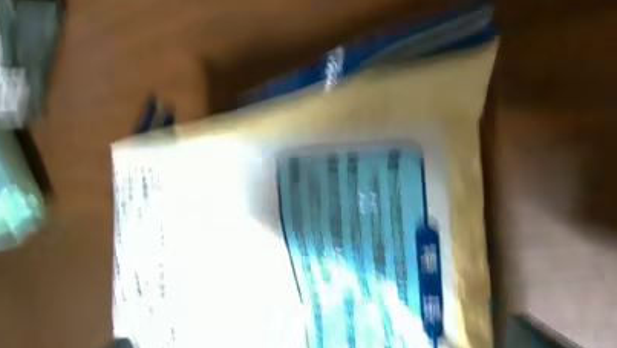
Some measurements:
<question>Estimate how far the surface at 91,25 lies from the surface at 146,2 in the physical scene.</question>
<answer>Around 4.0 centimetres, point to point.</answer>
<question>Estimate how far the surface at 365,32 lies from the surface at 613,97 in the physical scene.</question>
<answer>Around 6.5 centimetres, point to point.</answer>
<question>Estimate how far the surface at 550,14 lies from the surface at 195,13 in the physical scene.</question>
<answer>Around 12.0 centimetres, point to point.</answer>
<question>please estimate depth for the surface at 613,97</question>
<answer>Roughly 11.0 centimetres.</answer>
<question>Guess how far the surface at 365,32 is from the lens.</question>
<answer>I'd estimate 14.3 centimetres.</answer>
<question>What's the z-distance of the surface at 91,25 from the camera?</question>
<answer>The surface at 91,25 sits about 22.1 centimetres away.</answer>
